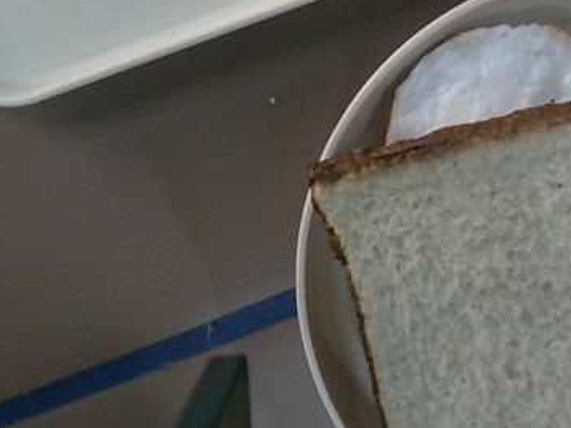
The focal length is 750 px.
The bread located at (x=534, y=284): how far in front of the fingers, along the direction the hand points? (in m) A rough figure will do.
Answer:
0.06 m
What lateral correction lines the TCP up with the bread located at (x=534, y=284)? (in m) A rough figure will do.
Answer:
0.03 m right
